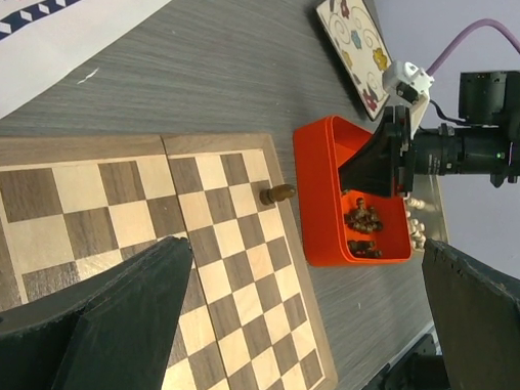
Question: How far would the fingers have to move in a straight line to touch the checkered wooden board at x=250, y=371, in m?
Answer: 0.240

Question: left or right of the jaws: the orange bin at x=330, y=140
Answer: right

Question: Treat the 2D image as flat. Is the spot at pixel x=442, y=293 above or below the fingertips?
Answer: below

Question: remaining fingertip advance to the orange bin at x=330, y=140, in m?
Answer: 0.277

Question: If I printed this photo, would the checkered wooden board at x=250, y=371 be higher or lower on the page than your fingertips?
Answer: lower

